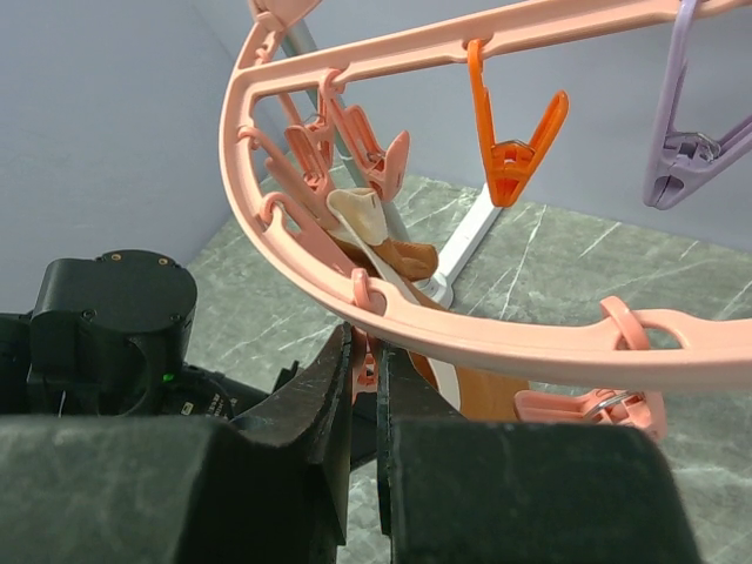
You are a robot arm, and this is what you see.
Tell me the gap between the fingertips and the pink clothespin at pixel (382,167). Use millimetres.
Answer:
81 mm
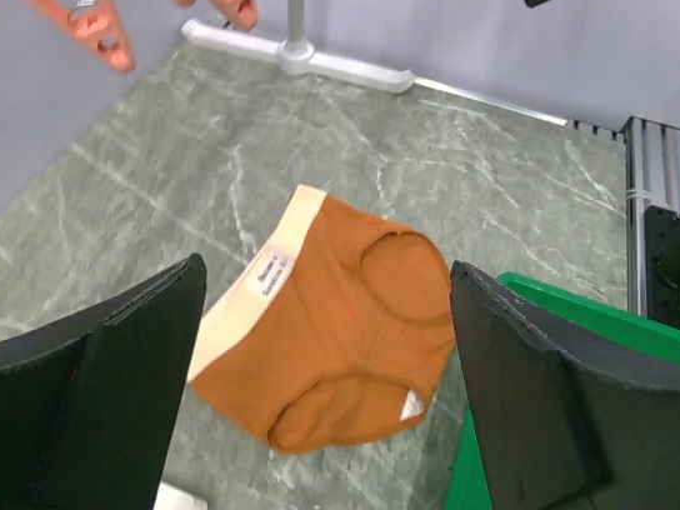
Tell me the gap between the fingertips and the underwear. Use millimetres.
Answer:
349 mm
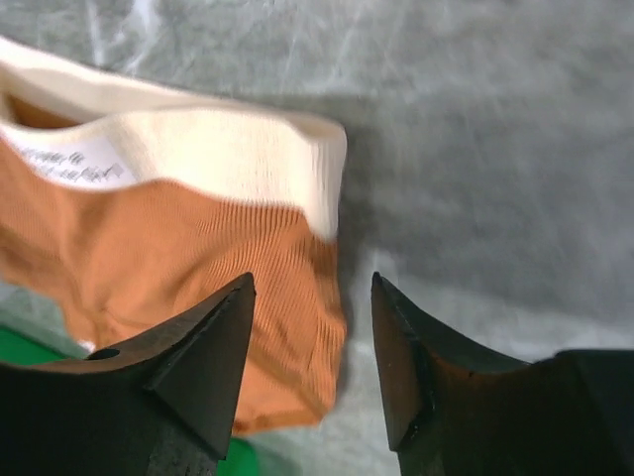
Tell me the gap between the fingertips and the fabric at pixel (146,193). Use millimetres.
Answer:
98 mm
